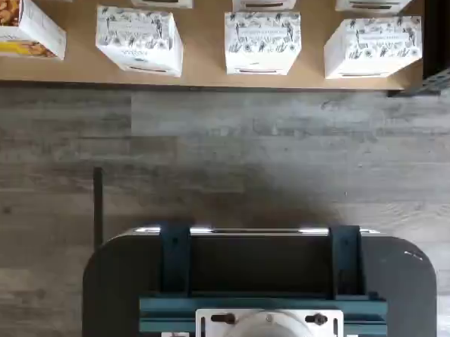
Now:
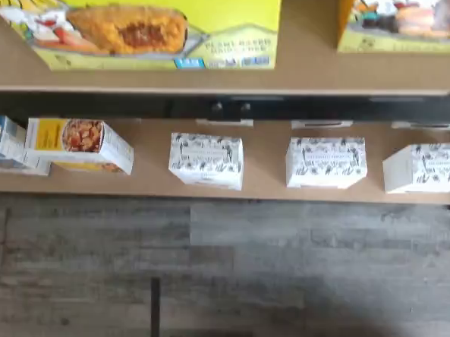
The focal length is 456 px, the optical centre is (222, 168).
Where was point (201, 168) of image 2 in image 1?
[130, 44]
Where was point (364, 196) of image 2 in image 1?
[304, 83]
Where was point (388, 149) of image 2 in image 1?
[329, 32]
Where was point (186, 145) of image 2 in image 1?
[113, 19]
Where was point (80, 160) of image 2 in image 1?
[2, 38]
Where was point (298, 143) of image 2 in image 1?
[232, 18]
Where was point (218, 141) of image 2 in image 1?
[147, 15]
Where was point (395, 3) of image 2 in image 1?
out of view
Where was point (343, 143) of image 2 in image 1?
[277, 18]
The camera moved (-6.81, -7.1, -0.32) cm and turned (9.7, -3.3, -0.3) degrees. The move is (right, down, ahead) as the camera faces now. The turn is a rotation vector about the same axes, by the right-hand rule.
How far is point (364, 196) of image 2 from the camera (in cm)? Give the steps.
In image 1: (304, 83)
Lens distortion: small
Corrected for the turn = (304, 83) rotated by (-9.7, 3.3, 0.3) degrees = (330, 161)
Parallax in y = 161 - 196 = -35 px
Pixels from centre = 161 - 168 = -7 px
Depth = (focal length · move down - pixels from centre · move ahead) / parallax = (456 · (-7.1) - (-7) · (-0.32)) / (-35) = (-3237.6 - 2.24) / (-35) = -3239.84 / (-35) = 92.6 cm
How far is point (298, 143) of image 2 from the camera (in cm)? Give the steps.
In image 1: (232, 18)
Lens distortion: small
Corrected for the turn = (232, 18) rotated by (-9.7, 3.3, 0.3) degrees = (258, 100)
Parallax in y = 100 - 143 = -43 px
Pixels from centre = 100 - 168 = -68 px
Depth = (focal length · move down - pixels from centre · move ahead) / parallax = (456 · (-7.1) - (-68) · (-0.32)) / (-43) = (-3237.6 - 21.76) / (-43) = -3259.36 / (-43) = 75.8 cm
